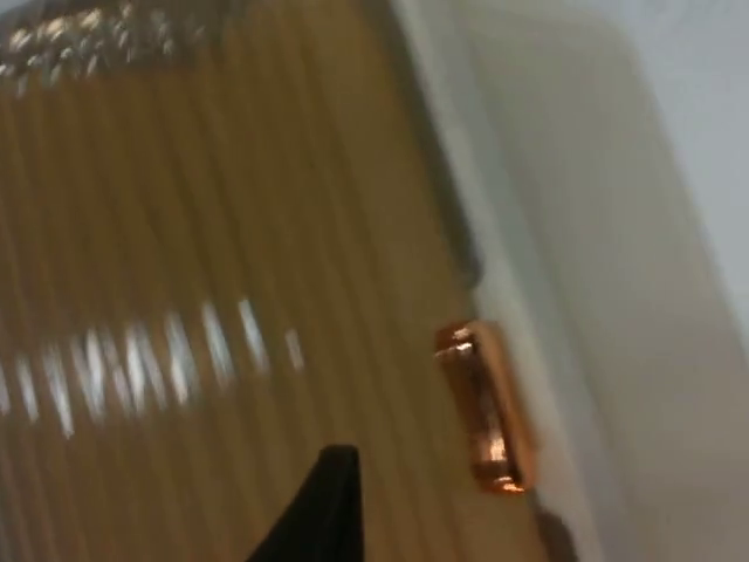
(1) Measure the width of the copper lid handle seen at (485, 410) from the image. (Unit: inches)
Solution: 0.6 inches
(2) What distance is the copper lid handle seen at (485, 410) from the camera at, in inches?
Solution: 6.8 inches
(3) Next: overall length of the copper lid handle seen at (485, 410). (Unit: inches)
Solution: 1.7 inches
